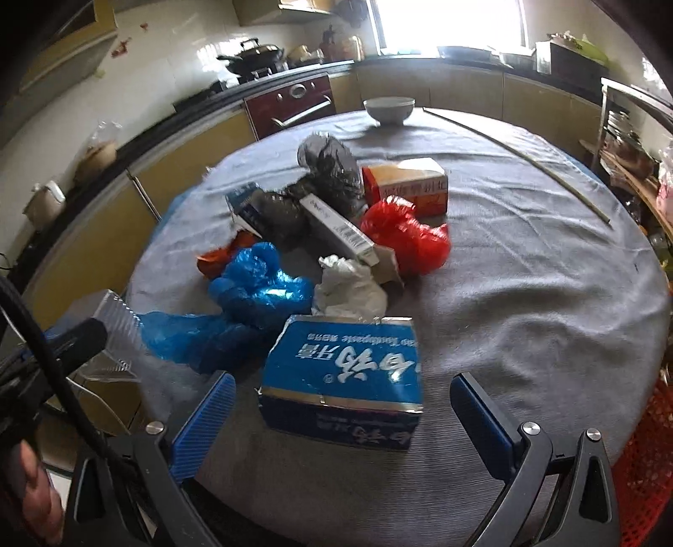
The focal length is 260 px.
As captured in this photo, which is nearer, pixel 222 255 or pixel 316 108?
pixel 222 255

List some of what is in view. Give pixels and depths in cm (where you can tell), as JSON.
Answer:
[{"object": "red bag", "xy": [404, 236], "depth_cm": 18.0}, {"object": "white bowl", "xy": [389, 110], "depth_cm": 43.1}, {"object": "red mesh basket", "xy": [648, 471]}, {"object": "blue toothpaste box", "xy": [343, 375], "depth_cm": 13.0}, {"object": "long thin stick", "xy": [519, 154], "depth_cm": 33.0}, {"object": "long white box", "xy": [337, 229], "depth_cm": 19.3}]

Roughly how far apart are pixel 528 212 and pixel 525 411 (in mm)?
230

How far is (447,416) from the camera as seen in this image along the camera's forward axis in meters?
0.137

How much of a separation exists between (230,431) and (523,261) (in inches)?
11.09

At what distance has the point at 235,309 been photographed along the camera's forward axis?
15.8 cm

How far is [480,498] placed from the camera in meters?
0.099

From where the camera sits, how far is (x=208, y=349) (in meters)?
0.156

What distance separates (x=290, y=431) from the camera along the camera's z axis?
14.4 cm

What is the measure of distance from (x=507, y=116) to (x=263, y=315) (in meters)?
1.583

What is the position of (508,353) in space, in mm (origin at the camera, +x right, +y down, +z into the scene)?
(118, 40, 151)

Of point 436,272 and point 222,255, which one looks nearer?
point 436,272

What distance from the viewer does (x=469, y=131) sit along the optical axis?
412 millimetres

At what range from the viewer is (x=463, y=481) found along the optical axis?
11.0 cm

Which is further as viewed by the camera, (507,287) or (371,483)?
(507,287)

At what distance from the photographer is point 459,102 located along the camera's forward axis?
101.0 cm

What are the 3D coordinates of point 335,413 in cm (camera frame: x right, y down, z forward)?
(-0.3, 6.0, 12.3)

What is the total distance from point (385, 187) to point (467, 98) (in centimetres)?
139.1
